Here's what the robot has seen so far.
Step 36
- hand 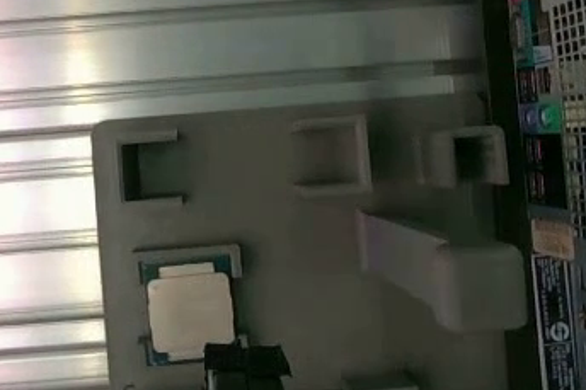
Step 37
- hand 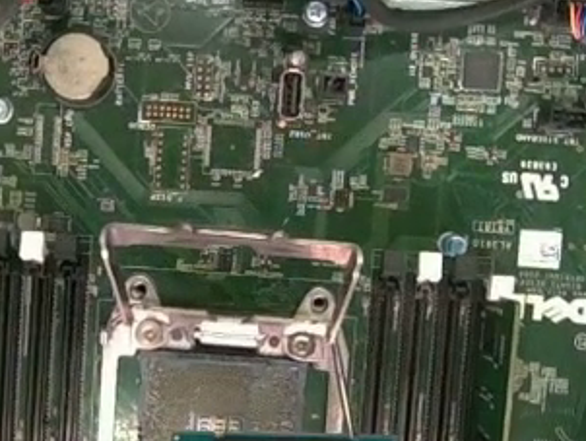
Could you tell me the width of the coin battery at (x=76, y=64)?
0.8 inches
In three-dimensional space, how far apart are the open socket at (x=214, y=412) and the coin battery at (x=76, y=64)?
4.5 inches
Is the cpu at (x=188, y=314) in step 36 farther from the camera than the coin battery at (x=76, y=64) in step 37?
Yes
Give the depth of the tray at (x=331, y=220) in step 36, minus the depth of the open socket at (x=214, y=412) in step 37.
5.0 inches
